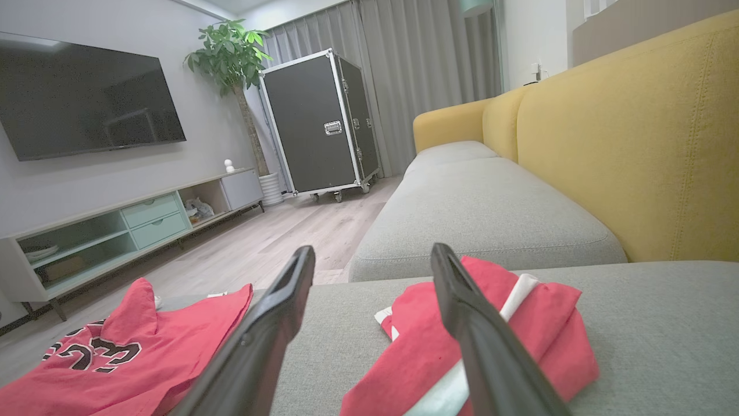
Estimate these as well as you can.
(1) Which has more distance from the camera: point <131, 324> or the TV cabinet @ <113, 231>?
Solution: The TV cabinet @ <113, 231>
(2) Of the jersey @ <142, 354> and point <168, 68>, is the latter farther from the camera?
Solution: Yes
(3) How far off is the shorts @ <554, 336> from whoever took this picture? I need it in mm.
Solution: 218mm
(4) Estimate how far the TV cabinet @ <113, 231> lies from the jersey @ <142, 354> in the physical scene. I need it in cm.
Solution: 200.4cm
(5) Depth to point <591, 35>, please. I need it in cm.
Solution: 126.5cm
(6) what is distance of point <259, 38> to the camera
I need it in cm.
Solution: 317.7cm
